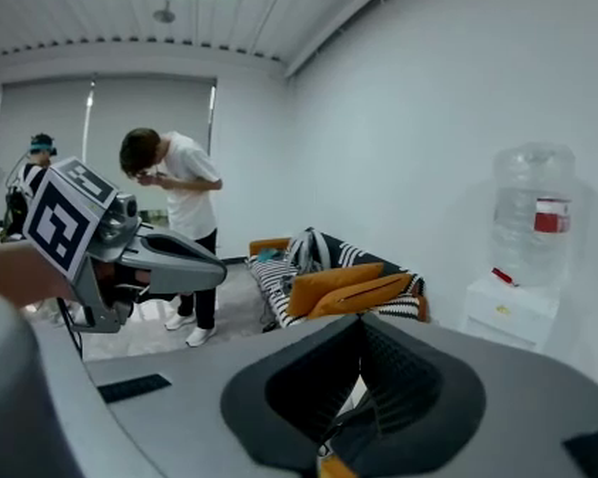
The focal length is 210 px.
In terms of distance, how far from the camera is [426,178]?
96.0cm

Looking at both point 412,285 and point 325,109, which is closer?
point 412,285

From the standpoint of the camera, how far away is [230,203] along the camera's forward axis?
2.777 m

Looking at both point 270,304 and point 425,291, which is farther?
point 270,304

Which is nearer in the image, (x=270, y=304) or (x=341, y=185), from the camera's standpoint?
(x=270, y=304)

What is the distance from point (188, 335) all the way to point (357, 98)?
226.5 centimetres

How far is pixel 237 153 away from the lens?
265.8 centimetres

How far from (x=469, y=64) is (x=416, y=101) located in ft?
1.201

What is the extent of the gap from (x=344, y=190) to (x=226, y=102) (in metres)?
2.036

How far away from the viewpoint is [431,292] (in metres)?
1.028

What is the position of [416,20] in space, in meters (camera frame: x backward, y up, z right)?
(-0.773, 1.366, 0.639)

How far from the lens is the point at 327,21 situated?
143.7 cm

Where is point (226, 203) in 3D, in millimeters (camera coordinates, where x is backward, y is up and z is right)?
(-2761, 431, -931)

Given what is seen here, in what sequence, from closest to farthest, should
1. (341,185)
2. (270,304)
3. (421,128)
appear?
(421,128) < (270,304) < (341,185)

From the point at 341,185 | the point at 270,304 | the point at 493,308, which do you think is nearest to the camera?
the point at 493,308

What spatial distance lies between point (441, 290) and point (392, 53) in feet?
5.134

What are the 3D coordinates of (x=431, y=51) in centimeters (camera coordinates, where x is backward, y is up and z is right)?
(-75.8, 105.3, 67.6)

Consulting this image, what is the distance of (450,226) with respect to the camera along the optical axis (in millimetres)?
866

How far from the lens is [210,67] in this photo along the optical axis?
2.275 meters

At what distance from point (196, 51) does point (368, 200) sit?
9.241ft

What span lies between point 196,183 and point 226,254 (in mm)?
1774

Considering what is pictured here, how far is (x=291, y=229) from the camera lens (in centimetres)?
291.0

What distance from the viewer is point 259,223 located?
291.2 centimetres
